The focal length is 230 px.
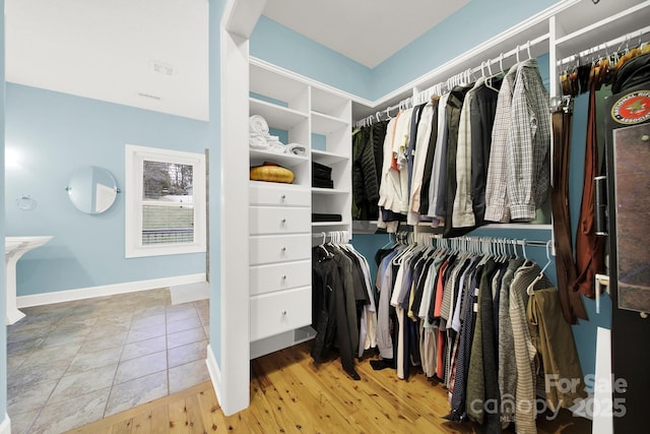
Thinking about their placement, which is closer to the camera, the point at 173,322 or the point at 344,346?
the point at 344,346

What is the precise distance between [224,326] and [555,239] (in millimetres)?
1699

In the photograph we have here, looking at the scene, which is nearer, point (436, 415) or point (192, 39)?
point (436, 415)

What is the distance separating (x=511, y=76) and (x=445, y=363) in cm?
166

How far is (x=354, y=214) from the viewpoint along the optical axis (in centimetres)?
207

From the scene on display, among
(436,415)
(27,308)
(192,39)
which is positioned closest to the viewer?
(436,415)

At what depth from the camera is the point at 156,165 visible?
363 cm

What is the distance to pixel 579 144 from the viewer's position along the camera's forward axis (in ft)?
4.22

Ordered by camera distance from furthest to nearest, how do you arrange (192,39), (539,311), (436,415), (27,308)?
1. (27,308)
2. (192,39)
3. (436,415)
4. (539,311)

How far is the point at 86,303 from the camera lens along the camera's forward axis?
292cm

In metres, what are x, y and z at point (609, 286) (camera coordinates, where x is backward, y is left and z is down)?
(-0.75, -0.92, 0.22)

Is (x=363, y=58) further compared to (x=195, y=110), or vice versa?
(x=195, y=110)

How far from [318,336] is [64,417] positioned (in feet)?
4.86

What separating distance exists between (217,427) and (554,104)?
2.30 meters

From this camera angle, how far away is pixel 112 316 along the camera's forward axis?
2561 mm

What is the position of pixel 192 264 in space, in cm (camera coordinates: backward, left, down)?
(-386, 219, 79)

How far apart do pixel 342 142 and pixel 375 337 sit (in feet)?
5.42

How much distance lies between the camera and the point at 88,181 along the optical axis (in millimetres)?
3088

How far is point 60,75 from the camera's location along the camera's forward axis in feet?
8.65

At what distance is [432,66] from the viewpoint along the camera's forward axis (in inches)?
76.1

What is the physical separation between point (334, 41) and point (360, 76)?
419 mm

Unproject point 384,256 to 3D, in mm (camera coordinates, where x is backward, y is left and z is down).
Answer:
(-1934, -491, 328)

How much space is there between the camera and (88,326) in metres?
2.33
